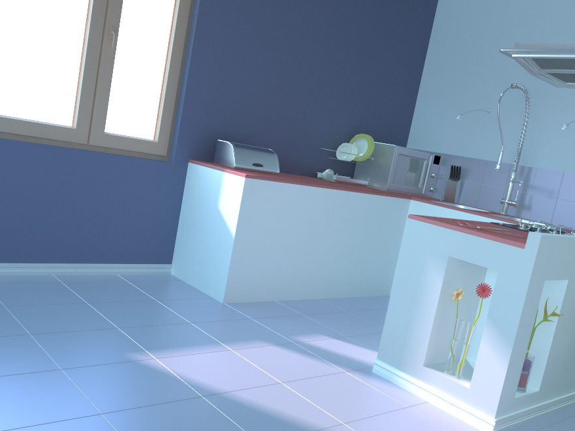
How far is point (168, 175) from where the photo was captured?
360 centimetres

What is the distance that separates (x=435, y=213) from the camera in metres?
4.11

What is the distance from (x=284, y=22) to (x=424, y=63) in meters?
1.57

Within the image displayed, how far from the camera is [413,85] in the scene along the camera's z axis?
16.2ft

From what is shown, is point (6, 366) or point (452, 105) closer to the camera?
point (6, 366)

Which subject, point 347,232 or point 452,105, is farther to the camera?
point 452,105

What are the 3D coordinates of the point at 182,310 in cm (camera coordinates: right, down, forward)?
(-55, 50, 305)

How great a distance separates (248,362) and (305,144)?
7.02 ft

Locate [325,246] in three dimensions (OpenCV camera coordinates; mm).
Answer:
(247, 203, 3786)

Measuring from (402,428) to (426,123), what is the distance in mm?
3268

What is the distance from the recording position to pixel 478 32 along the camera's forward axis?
4.64 metres

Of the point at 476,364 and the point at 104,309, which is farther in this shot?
the point at 104,309

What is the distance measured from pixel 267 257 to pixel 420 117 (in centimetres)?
223

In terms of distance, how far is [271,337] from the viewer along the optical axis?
114 inches

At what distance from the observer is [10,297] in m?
2.75

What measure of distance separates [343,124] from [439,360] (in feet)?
7.72

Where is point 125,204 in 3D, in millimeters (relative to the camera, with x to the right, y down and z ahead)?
(-965, -68, 3451)

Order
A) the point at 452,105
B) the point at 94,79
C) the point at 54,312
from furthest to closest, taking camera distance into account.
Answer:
the point at 452,105, the point at 94,79, the point at 54,312

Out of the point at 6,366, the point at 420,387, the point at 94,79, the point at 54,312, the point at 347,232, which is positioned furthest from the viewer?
the point at 347,232

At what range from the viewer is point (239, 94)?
382 centimetres

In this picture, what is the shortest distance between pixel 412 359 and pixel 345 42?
262 centimetres

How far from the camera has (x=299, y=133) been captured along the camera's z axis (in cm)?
423

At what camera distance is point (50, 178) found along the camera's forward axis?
3133 mm
